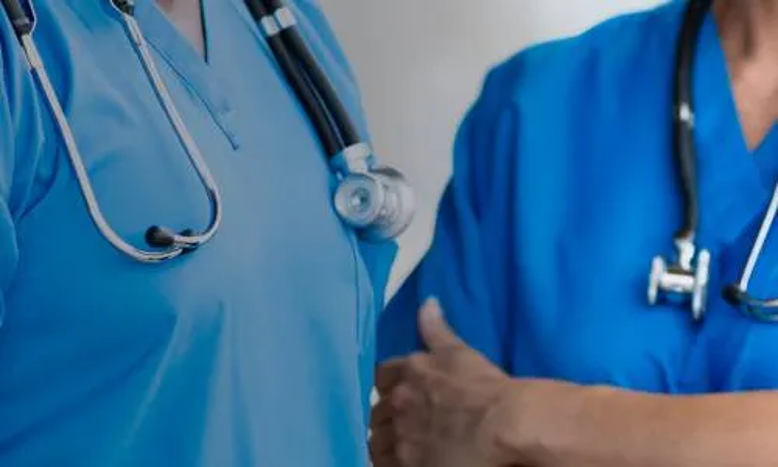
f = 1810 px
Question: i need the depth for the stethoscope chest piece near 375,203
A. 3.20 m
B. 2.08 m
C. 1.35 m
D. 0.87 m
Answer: C. 1.35 m

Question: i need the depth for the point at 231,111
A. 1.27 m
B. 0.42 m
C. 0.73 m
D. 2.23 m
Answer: A. 1.27 m

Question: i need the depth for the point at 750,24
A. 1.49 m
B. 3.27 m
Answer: A. 1.49 m

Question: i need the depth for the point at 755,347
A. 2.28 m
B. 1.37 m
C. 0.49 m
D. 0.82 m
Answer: B. 1.37 m

